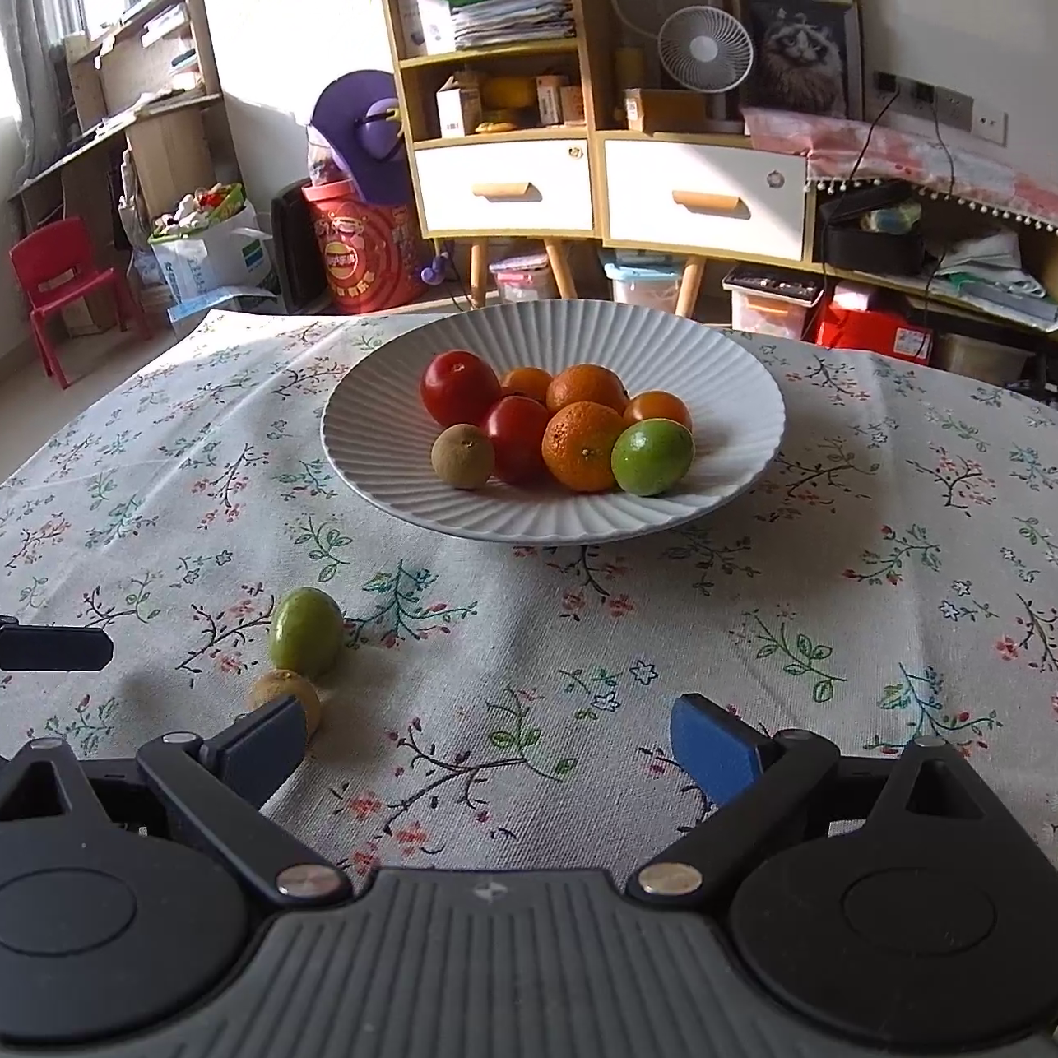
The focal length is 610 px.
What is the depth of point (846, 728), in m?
0.162
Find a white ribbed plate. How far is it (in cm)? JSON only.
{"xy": [380, 432], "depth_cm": 27.0}
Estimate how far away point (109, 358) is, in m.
1.544
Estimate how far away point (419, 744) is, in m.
0.186
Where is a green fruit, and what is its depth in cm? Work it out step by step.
Location: (655, 451)
Opposite edges: (652, 419), (652, 495)
Size in pixels = 495 - 419 = 76 px
Physical size ≈ 2.7 cm
Depth = focal length * physical size / size in pixels = 610 * 2.7 / 76 = 21.7 cm
